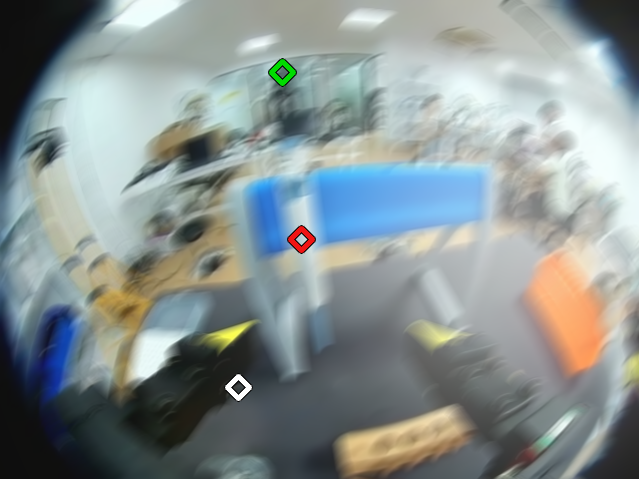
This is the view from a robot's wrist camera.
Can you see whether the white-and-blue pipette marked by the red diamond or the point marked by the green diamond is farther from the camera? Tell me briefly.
The point marked by the green diamond.
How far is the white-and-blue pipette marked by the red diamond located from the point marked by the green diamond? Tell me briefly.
Around 3.12 m, point to point.
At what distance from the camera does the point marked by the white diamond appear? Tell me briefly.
About 0.27 m.
